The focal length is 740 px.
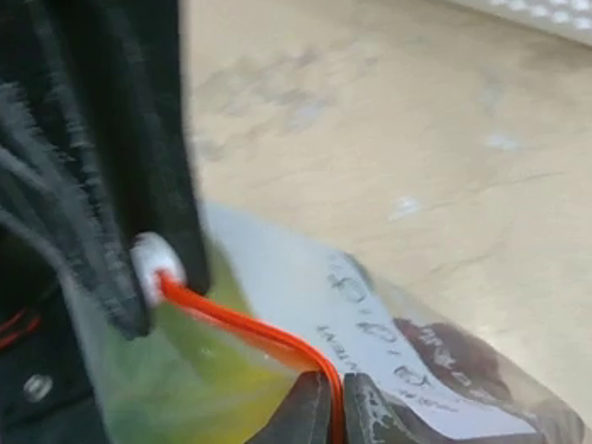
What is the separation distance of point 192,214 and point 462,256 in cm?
26.5

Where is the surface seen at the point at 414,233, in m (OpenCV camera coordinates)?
(0.069, 0.006, 0.419)

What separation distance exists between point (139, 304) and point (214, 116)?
38.5 cm

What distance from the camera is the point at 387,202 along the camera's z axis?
1.434 feet

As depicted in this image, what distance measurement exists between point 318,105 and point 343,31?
68 millimetres

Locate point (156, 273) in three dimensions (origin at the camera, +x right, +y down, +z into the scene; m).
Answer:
(-0.029, 0.011, 0.160)

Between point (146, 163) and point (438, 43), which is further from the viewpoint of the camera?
point (438, 43)

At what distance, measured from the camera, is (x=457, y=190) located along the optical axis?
42.3 centimetres

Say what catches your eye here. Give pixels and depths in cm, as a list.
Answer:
- slider (153,256): 16.0 cm
- zipper strip (248,322): 15.3 cm

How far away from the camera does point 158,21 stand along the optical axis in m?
0.142

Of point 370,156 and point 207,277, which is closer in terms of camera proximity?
point 207,277

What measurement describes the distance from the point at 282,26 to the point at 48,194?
1.413ft

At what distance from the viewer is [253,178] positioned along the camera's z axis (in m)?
0.486

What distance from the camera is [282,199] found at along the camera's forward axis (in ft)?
1.535

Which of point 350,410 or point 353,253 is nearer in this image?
point 350,410

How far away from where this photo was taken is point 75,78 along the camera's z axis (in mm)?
139

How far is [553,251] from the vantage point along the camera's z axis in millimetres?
382

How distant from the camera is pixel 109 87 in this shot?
14.8 centimetres
